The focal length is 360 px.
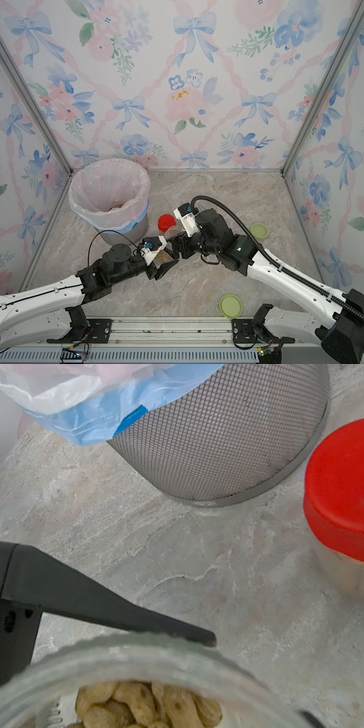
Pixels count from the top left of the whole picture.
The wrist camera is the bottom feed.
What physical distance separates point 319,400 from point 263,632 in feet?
0.642

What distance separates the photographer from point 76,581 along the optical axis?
5.00 inches

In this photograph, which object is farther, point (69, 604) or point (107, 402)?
point (107, 402)

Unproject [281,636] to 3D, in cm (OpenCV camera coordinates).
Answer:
(8.0, 6.9, 31.6)

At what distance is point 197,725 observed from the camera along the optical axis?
9.7 centimetres

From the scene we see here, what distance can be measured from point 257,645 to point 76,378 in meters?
0.243

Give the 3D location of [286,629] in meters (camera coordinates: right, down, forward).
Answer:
(0.083, 0.064, 0.317)

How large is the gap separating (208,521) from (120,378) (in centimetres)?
21.5

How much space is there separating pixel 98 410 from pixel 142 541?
0.705ft

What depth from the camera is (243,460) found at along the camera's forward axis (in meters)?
0.316

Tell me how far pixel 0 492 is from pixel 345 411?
1.593 ft

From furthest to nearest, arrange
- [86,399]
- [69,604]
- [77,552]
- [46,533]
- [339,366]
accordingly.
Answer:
1. [46,533]
2. [77,552]
3. [339,366]
4. [86,399]
5. [69,604]

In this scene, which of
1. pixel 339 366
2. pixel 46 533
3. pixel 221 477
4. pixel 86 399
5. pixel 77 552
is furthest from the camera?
pixel 46 533

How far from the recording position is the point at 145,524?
0.413m

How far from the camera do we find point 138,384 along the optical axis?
19.1 cm

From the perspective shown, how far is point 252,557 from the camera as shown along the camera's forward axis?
34.9cm

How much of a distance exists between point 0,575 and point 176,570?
0.260 meters

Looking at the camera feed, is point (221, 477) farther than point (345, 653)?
Yes

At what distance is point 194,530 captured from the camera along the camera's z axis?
384mm

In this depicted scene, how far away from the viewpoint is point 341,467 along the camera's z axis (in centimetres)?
20.7

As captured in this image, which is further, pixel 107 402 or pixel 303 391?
pixel 303 391

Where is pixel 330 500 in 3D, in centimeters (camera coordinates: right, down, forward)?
(7.8, -2.3, 20.4)

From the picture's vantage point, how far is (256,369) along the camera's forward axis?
0.238 m
